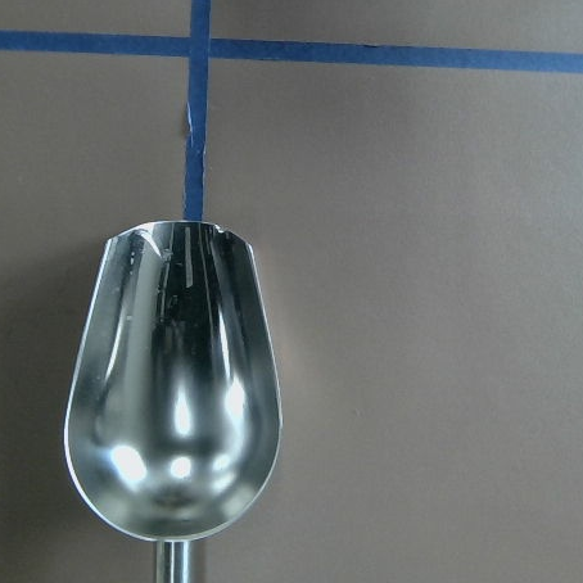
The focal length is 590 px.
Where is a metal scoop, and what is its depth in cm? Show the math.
Pixel: (175, 416)
Edges: (156, 540), (202, 223)
Size in pixels = √((202 - 156)² + (540 - 223)²) = 320 px
Real size ≈ 15.0 cm
Depth = focal length · real size / size in pixels = 590 · 15.0 / 320 = 27.7 cm
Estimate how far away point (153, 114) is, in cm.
30.7
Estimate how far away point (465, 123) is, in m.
0.309
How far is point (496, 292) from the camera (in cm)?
31.2
